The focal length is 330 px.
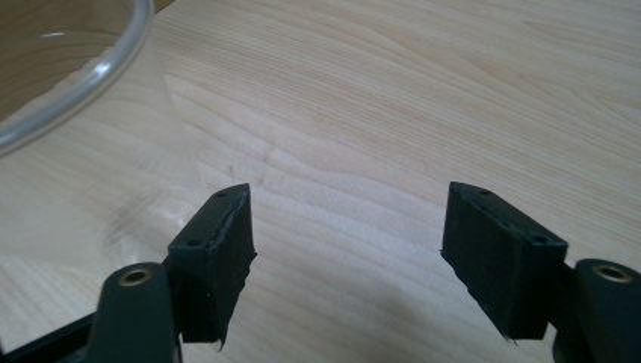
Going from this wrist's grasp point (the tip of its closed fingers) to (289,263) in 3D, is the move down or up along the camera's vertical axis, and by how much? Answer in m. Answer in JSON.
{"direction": "down", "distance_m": 0.027}

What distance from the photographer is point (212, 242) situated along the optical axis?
68 millimetres

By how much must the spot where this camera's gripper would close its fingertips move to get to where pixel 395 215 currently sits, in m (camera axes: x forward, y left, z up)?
(0.031, -0.024, -0.008)

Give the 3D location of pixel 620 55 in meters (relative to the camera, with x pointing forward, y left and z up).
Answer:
(0.200, -0.183, 0.077)

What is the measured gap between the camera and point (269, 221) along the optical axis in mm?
143

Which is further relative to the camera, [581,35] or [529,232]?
[581,35]

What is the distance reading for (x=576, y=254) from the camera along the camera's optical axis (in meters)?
0.134

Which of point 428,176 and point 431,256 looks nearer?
point 431,256

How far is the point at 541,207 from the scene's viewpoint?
0.145 meters

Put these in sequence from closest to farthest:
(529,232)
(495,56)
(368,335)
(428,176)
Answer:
(529,232)
(368,335)
(428,176)
(495,56)

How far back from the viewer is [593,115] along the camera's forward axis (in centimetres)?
17.4

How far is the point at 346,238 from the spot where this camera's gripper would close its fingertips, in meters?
0.031

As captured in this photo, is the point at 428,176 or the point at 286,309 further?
the point at 428,176

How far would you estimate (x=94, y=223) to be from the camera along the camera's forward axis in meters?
0.137

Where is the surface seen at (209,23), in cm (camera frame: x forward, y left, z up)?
(21.9, 7.4, 10.6)

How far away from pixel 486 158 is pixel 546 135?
0.124 ft

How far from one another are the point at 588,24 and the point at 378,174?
19.0 centimetres

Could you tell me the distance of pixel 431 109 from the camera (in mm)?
177

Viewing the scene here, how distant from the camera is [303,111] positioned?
17.6 cm

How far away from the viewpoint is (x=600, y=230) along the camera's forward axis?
14.0cm

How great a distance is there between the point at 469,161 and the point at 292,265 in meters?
0.098

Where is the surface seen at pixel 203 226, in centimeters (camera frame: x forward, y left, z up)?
(7.3, 2.6, -1.0)

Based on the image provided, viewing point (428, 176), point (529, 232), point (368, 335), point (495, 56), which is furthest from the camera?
point (495, 56)

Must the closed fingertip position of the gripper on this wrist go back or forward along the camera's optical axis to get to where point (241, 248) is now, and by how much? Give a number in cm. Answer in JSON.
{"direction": "back", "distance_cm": 2.8}

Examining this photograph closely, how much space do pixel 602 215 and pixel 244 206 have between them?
0.155 metres

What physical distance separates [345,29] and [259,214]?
0.460 ft

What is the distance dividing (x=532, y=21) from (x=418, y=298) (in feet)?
0.676
